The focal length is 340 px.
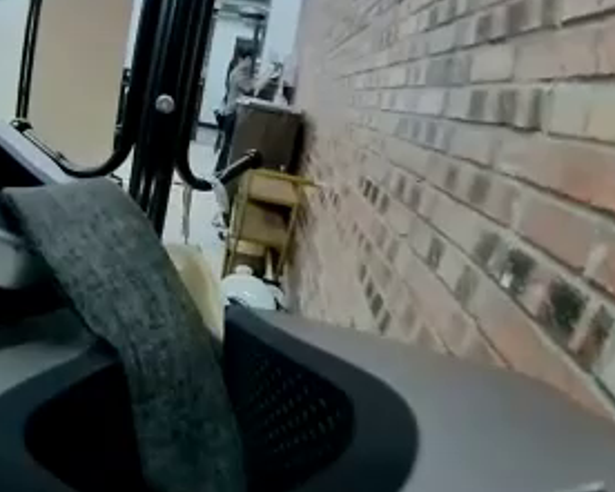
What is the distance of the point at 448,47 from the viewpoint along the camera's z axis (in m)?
0.541

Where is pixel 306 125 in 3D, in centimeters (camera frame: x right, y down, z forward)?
(1.4, -72.8, 200.8)

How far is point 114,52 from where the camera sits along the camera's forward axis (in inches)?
61.13

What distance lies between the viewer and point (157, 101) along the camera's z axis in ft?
0.580

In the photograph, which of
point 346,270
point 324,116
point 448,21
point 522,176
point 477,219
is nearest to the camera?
point 522,176

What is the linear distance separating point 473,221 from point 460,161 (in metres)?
0.103

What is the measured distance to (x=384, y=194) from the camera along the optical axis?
2.592 feet

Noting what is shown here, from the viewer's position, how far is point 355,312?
0.837m

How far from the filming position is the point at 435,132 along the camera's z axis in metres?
0.591

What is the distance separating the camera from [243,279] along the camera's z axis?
4.196 ft

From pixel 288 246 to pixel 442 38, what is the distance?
1.253m

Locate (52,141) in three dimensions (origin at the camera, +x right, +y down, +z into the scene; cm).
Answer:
(-127.7, -47.5, 132.1)

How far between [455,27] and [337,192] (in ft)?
2.285

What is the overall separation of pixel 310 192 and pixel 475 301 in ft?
3.851

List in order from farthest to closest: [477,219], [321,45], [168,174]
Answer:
[321,45] → [477,219] → [168,174]

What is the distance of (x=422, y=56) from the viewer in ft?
2.095

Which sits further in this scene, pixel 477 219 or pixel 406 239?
pixel 406 239

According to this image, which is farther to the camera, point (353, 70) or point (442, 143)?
point (353, 70)

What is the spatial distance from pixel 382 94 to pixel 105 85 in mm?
1659

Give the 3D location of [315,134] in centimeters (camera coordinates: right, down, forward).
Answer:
(5.5, -55.8, 168.0)

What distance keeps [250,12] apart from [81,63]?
10.935ft

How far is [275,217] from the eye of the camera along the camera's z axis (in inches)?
67.66

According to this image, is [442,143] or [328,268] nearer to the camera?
[442,143]
